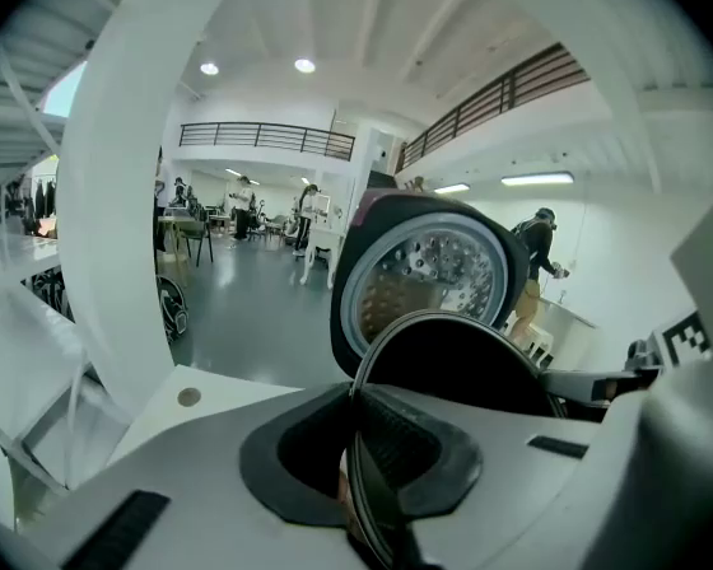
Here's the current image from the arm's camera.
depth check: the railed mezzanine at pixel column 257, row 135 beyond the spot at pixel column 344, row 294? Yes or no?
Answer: yes
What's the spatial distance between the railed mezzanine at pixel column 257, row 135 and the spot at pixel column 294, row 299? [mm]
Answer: roughly 4995 mm
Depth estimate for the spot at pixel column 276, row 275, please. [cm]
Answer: roughly 269.7 cm
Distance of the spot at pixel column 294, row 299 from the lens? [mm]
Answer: roughly 2190 mm
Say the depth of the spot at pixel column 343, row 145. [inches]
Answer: roughly 189.2 in
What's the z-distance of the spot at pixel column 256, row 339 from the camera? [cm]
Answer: roughly 144.1 cm
